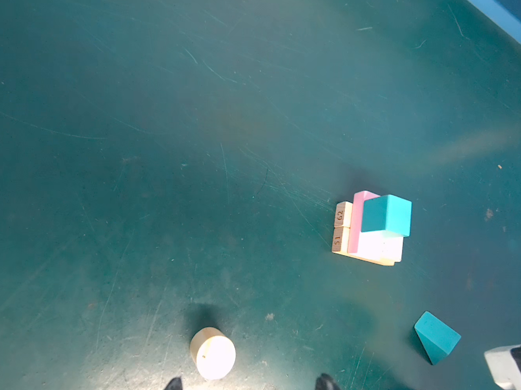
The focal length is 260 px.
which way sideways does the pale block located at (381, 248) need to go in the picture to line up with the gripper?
Left

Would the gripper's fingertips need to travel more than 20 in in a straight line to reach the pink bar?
No

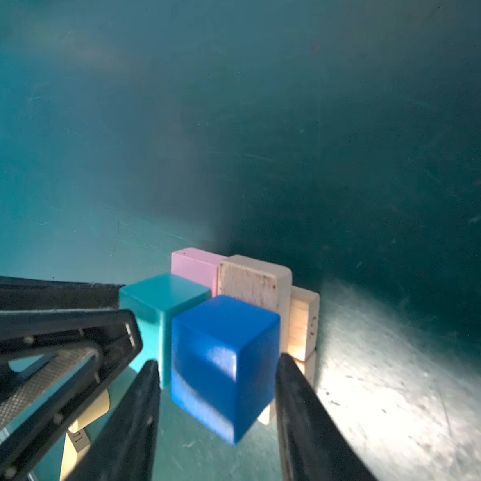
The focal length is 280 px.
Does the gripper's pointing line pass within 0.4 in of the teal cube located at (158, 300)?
No

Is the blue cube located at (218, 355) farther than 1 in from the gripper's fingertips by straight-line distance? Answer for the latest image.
No

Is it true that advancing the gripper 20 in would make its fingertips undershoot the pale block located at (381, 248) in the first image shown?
No

